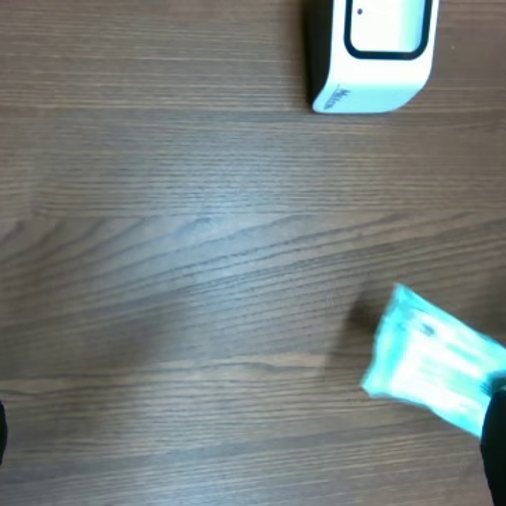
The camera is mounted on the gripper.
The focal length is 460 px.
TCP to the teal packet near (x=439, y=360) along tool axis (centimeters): 19.9
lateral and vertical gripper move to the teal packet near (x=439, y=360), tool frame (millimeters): 150 to the right, 148 down
